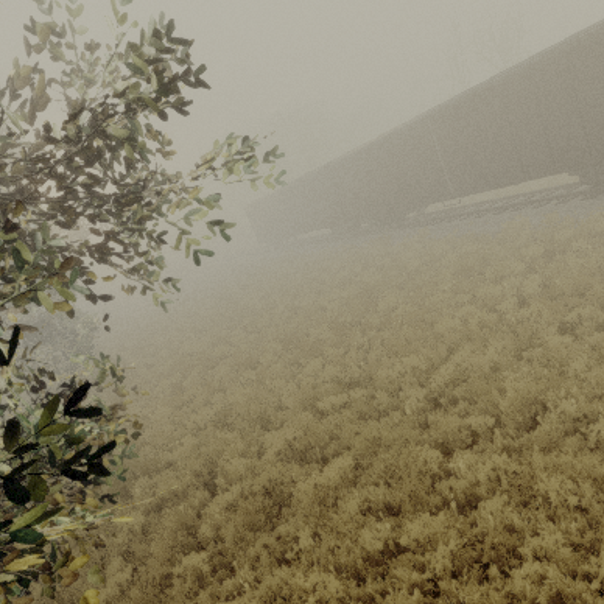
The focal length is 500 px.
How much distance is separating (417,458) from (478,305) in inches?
270

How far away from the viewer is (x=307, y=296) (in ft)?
70.6

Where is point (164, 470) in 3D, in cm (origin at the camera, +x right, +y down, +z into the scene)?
(-307, 377, 1085)

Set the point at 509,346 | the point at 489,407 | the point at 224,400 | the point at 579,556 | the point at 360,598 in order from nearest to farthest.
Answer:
the point at 579,556, the point at 360,598, the point at 489,407, the point at 509,346, the point at 224,400

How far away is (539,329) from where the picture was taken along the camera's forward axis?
32.9ft

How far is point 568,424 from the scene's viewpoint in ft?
22.5

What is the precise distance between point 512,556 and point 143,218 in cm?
603

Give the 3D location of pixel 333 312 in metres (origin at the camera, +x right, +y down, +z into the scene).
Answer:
(1.08, 0.37, 16.96)

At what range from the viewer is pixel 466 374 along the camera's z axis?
949cm

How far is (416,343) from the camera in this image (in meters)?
11.5

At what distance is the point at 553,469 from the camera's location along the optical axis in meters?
5.80

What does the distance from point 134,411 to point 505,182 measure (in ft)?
51.7

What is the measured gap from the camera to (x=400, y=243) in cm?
2402

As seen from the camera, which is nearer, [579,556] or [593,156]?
[579,556]

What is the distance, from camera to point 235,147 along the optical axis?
5.88 meters

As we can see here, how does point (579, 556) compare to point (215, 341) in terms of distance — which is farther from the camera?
point (215, 341)

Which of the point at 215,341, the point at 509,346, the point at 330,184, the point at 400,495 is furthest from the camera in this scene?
the point at 330,184

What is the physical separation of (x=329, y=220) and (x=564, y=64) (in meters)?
19.0

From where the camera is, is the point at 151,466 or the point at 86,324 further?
the point at 86,324

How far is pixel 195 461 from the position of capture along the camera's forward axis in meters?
9.91

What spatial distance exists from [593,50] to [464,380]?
11.2 metres

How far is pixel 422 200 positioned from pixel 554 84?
335 inches
